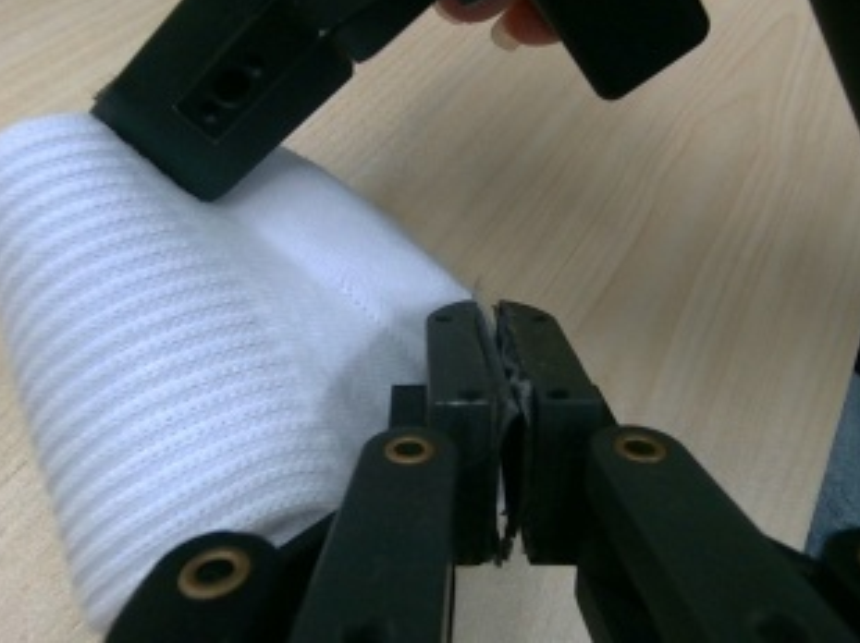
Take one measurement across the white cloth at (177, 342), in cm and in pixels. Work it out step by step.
Real size ≈ 6.7 cm
Edge pixels: (19, 389), (437, 265)
Size in pixels = √((437 - 19)² + (389 - 265)²) = 436 px
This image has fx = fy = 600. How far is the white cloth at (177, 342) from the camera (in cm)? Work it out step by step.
Depth = focal length · real size / size in pixels = 600 · 6.7 / 436 = 9.2 cm
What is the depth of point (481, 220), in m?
0.158
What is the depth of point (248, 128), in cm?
9.2
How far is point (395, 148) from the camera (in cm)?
16.0
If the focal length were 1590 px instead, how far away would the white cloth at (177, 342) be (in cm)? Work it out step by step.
Depth = focal length · real size / size in pixels = 1590 · 6.7 / 436 = 24.4 cm
